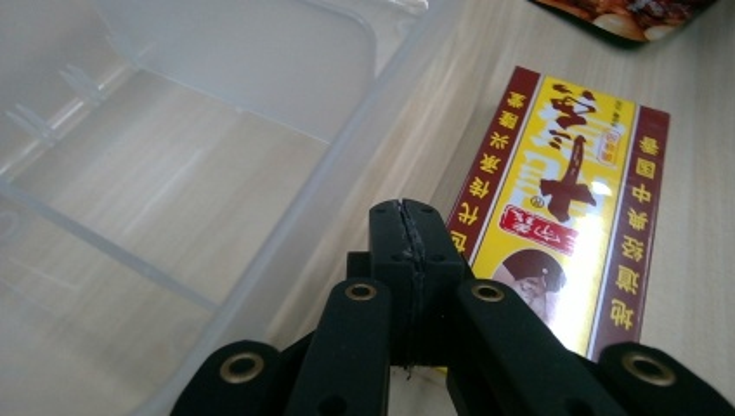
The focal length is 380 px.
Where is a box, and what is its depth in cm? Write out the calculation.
Location: (552, 221)
Edges: (465, 182), (651, 243)
Size in the image = √((651 - 465)² + (243 - 182)²) = 196 px
Actual size ≈ 5.7 cm
Depth = focal length × actual size / size in the image = 380 × 5.7 / 196 = 11.1 cm
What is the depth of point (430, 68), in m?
0.183
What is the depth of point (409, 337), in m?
0.079
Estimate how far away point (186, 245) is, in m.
0.138
